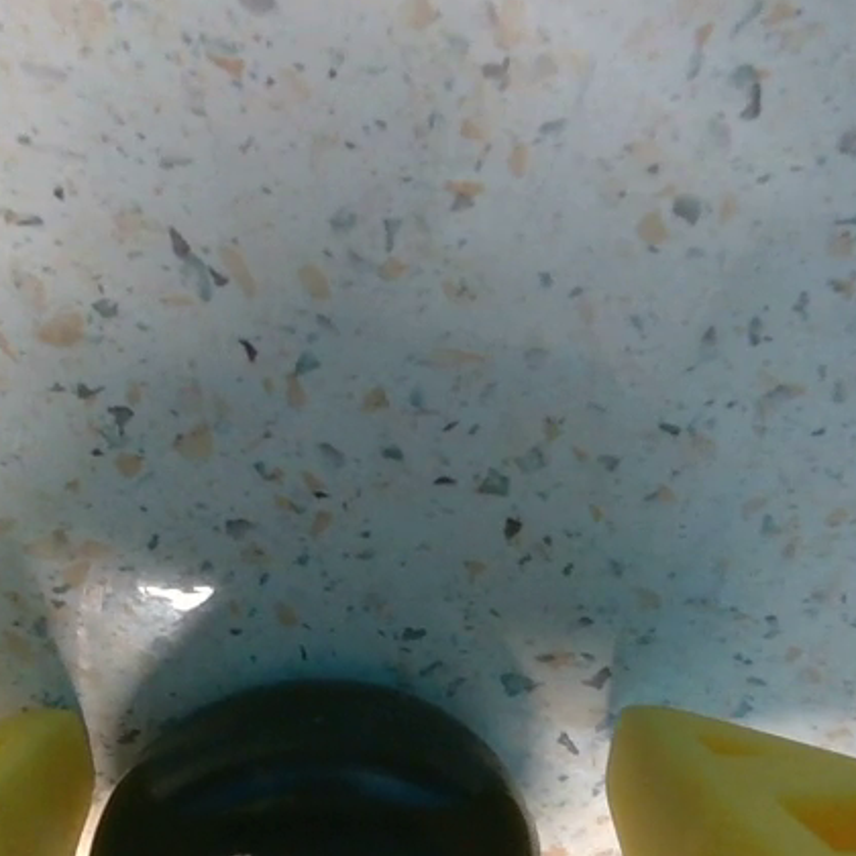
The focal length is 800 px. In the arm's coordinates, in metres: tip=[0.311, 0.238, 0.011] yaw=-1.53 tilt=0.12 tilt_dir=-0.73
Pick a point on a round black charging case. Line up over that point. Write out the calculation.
Round black charging case: pixel (302, 806)
Going straight down, the gripper lands at: (342, 744)
Offset right in the image ≈ -0.006 m
Offset up in the image ≈ 0.007 m, ignoring height (the point only appears below the landing spot because of the viewpoint)
Image right, in the arm's axes = (cos(yaw), sin(yaw)) = (cos(-1.53), sin(-1.53)) = (0.041, -0.999)
Image up, in the arm's axes = (-sin(yaw), cos(yaw)) = (0.999, 0.041)
Move = offset right · image right + offset up · image up = -0.006 · (0.041, -0.999) + 0.007 · (0.999, 0.041) = (0.007, 0.006) m
Goal = tip + move = (0.311, 0.238) + (0.007, 0.006) = (0.318, 0.244) m
Distance to move = √(0.007² + 0.006²) = 0.009 m
Lined up before moving (within 0.02 m)? 0.009 < 0.02, so yes
